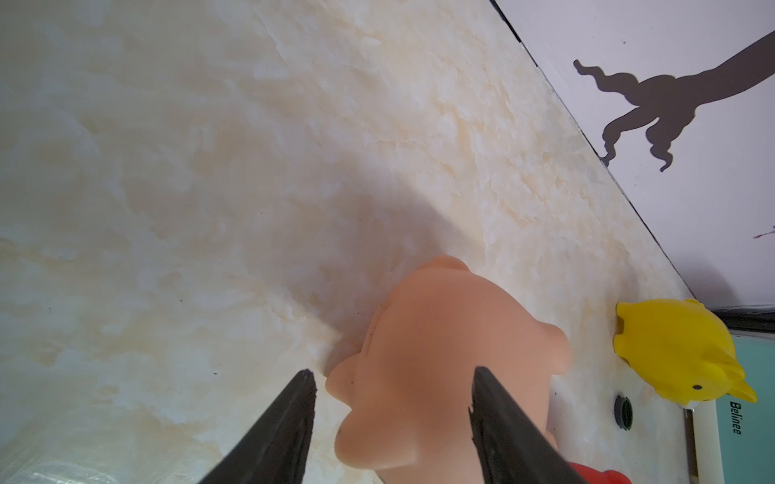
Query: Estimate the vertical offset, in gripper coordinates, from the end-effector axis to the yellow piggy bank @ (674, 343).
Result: down: 6.6 inches
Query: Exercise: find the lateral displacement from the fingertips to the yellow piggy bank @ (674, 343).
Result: right: 13.3 inches
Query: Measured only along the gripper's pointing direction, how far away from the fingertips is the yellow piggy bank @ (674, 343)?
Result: 6.6 inches
